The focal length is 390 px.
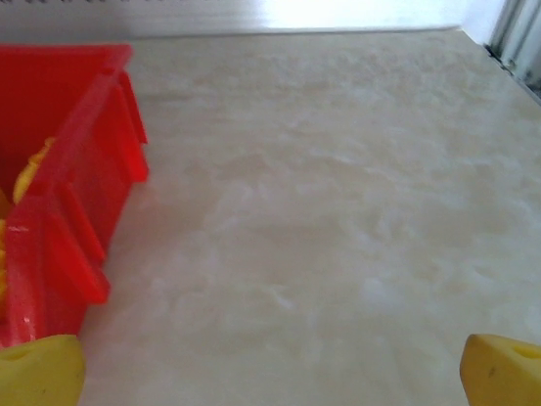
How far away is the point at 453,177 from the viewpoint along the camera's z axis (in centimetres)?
26.2

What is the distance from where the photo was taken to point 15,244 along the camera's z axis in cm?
13.6

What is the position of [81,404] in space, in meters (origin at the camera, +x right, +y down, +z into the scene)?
(-0.080, 0.086, 0.161)

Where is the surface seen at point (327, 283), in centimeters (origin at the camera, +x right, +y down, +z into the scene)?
(3.0, 4.3, 20.3)

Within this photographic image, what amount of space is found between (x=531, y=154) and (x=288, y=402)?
0.820ft

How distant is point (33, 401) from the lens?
0.244ft

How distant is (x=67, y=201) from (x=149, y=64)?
254 millimetres

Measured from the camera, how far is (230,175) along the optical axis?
263 mm

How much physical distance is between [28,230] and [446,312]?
0.621 feet

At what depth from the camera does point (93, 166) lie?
19.3 centimetres

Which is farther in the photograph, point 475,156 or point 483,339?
point 475,156

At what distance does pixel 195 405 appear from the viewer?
161 millimetres

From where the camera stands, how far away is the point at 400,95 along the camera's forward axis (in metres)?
0.336

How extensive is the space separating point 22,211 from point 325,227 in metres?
0.154

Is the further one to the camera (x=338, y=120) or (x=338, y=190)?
(x=338, y=120)

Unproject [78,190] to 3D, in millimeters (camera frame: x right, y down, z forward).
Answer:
(-88, -6, 176)

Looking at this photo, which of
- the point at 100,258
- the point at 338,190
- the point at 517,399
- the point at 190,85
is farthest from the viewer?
the point at 190,85

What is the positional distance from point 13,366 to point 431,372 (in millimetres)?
163

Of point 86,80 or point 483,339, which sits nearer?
point 483,339

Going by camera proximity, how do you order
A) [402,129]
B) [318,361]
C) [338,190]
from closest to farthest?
[318,361], [338,190], [402,129]

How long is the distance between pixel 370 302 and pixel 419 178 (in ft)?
0.350

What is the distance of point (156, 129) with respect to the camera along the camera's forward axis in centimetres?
30.0

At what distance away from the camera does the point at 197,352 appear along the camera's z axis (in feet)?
0.580
